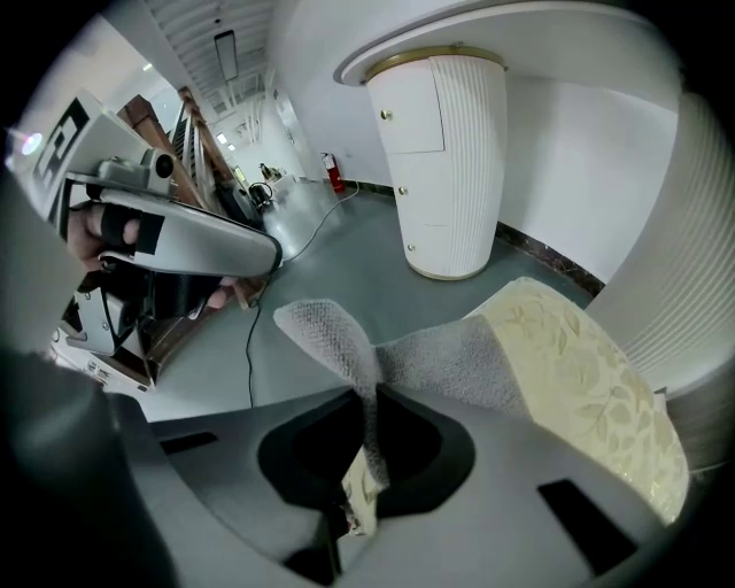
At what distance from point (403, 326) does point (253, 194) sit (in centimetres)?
420.3

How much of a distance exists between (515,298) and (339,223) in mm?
1416

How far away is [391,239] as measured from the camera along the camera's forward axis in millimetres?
1004

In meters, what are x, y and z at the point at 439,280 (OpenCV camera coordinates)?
(0.301, -0.077, 0.723)

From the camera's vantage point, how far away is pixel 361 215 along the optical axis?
1334 millimetres

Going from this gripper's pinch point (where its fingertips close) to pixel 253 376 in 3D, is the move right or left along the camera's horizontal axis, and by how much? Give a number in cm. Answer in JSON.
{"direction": "left", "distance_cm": 51.2}

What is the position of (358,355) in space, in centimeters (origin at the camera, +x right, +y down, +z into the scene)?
(-0.6, 3.2, 9.5)

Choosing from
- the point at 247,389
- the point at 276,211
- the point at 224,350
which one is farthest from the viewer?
the point at 276,211

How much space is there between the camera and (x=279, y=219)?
1937 millimetres

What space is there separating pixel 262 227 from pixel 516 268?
102.77 inches

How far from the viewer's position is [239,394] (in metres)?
0.601

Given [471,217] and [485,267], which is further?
[485,267]

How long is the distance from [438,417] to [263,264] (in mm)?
115

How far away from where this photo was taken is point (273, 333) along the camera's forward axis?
0.769m

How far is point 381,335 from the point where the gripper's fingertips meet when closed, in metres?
0.539

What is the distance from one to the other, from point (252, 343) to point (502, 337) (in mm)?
976

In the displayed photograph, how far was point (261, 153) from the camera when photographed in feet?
11.184

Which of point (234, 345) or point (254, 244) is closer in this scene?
point (254, 244)

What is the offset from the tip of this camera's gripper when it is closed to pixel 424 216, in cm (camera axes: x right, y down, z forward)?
(18.6, -32.4, 42.0)

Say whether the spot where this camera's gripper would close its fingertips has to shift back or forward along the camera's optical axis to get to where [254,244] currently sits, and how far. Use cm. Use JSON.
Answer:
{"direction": "back", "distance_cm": 2.8}

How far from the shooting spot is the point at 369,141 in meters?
1.129

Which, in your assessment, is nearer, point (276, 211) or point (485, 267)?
point (485, 267)

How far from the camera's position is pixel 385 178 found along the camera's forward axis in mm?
1300

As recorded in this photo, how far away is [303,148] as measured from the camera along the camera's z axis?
2.252 m

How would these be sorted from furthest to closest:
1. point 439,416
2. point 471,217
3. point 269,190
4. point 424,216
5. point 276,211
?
point 269,190 > point 276,211 > point 424,216 > point 471,217 > point 439,416

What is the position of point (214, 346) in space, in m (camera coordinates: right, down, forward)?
(-0.954, 0.292, 0.827)

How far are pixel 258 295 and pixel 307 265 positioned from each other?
360 millimetres
